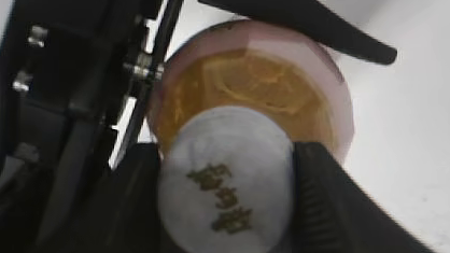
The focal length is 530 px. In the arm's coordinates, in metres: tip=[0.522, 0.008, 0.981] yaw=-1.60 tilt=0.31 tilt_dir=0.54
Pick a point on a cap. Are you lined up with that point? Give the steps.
Cap: pixel (226, 183)
Going straight down, the gripper lands at: (229, 181)
Error right in the image ≈ 0.002 m
Error up in the image ≈ 0.006 m
Image right, in the arm's axes = (cos(yaw), sin(yaw)) = (cos(-1.60), sin(-1.60)) = (-0.029, -1.000)
Image up, in the arm's axes = (-sin(yaw), cos(yaw)) = (1.000, -0.029)
Move = error right × image right + error up × image up = 0.002 × (-0.029, -1.000) + 0.006 × (1.000, -0.029) = (0.006, -0.002) m
New position = tip + move = (0.522, 0.008) + (0.006, -0.002) = (0.528, 0.006) m
Distance to move = √(0.006² + (-0.002)²) = 0.006 m
Lined up (within 0.02 m)? 0.006 < 0.02, so yes
